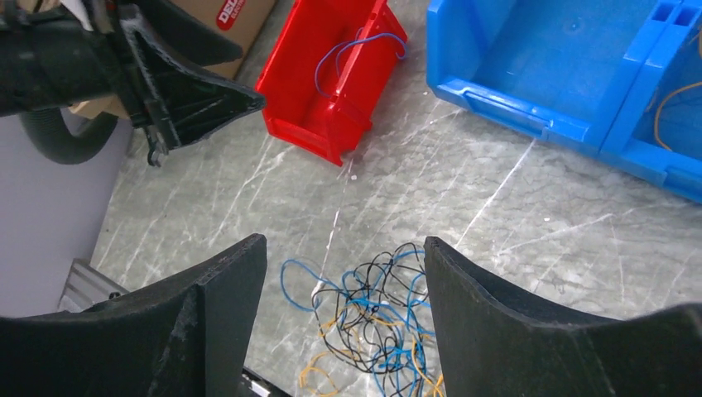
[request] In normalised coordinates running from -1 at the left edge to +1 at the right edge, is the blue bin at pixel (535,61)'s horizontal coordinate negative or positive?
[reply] positive
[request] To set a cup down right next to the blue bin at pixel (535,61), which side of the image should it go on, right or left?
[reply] right
